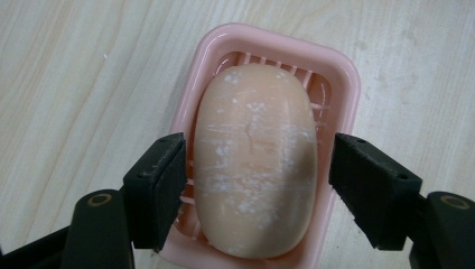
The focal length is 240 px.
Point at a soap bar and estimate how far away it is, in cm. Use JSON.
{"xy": [254, 148], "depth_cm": 10.1}
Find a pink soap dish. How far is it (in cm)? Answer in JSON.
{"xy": [238, 44], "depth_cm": 12.8}
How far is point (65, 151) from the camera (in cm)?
15.1
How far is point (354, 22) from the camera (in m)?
0.156
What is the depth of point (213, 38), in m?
0.123
